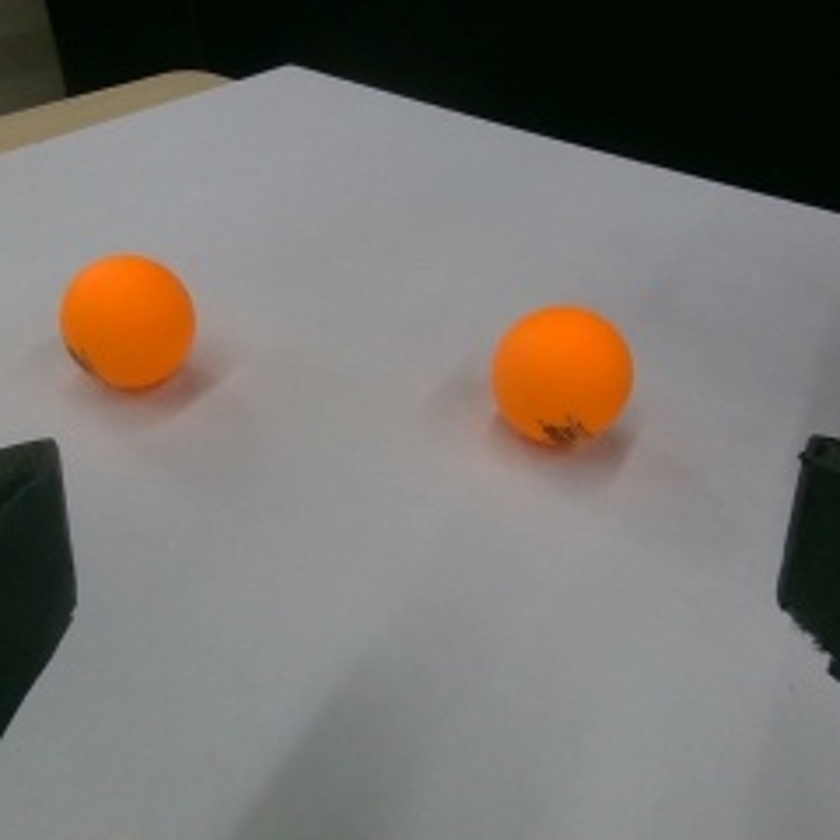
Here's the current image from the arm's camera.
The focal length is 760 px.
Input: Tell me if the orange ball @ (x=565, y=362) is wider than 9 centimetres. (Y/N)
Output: N.
